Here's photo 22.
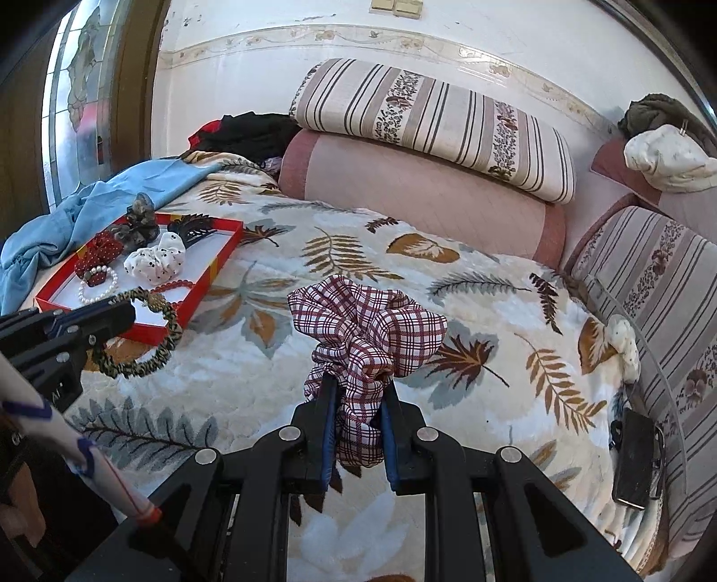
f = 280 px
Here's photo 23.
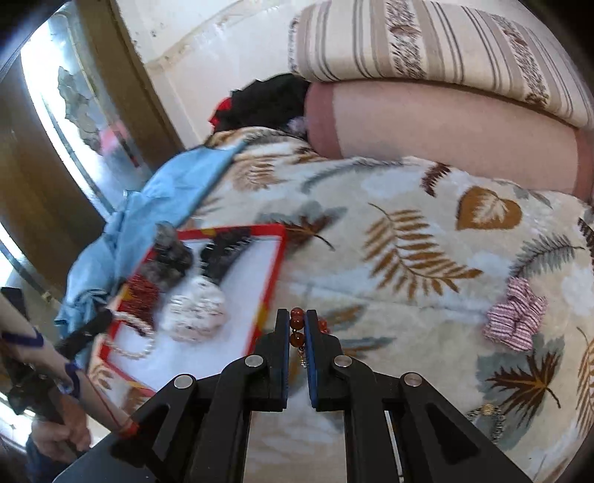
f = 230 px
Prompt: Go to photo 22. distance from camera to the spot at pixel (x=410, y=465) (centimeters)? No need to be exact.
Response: about 7 cm

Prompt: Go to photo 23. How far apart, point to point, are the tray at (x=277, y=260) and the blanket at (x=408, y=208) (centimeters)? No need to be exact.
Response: about 21 cm

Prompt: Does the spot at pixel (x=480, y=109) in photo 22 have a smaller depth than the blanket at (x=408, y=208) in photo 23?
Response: no

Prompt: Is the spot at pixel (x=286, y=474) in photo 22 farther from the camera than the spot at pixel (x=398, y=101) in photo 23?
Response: no

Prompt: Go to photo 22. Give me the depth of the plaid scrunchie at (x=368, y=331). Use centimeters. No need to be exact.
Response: about 11 cm

